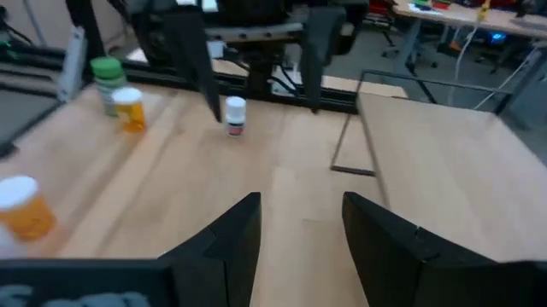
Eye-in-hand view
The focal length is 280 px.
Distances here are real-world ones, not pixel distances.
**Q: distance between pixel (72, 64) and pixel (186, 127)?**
about 271mm

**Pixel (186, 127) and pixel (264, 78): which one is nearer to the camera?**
pixel (186, 127)

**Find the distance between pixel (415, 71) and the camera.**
about 3053mm

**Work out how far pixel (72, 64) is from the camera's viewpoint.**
about 542mm

